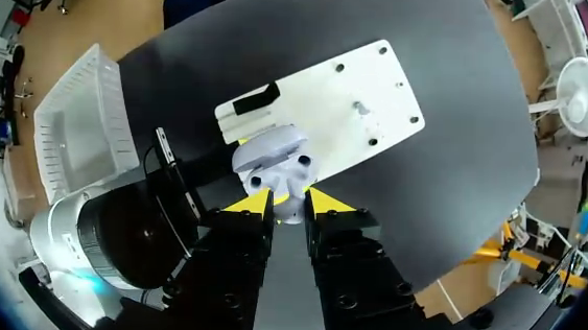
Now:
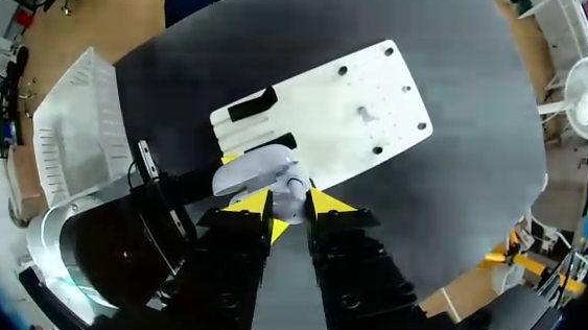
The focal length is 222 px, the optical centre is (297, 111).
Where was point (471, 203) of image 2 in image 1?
[464, 195]
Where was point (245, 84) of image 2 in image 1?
[248, 80]
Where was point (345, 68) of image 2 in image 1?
[342, 66]
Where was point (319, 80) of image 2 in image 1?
[317, 77]
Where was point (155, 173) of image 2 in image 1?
[171, 158]
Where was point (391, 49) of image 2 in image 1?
[384, 48]
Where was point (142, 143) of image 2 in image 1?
[160, 130]
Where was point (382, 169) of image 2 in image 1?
[377, 160]
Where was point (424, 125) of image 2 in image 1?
[416, 119]
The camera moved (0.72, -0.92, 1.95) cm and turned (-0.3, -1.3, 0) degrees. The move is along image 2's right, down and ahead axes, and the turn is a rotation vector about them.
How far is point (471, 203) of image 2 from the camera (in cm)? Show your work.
Match in image 1: (464, 195)
Lens distortion: too large to triangulate
Depth by eye ≈ 28.1 cm
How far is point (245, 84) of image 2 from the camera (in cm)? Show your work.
Match in image 1: (248, 80)
Lens distortion: small
Without the rotation = (248, 80) rotated by (0.3, 1.3, 0) degrees = (253, 79)
Shift in x = 253 - 245 = 8 px, too small to triangulate
Depth by eye ≈ 31.3 cm
